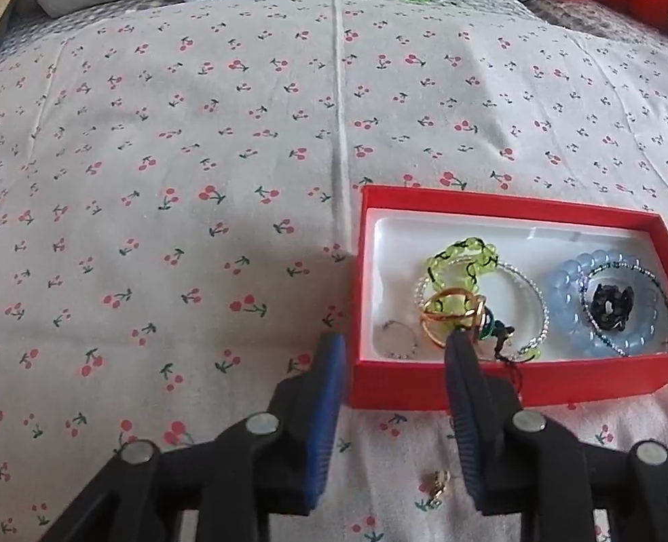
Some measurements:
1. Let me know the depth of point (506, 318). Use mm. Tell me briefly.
The estimated depth of point (506, 318) from the camera is 177 mm.
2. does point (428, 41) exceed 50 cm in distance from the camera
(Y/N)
N.
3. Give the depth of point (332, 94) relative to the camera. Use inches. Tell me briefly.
Point (332, 94) has a depth from the camera of 12.6 in.
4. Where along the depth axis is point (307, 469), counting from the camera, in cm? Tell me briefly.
The range from the camera to point (307, 469) is 7.0 cm.
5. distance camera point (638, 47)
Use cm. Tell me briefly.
The distance from the camera to point (638, 47) is 39.6 cm.
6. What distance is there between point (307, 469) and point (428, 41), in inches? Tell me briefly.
distance from point (307, 469) to point (428, 41) is roughly 14.9 in
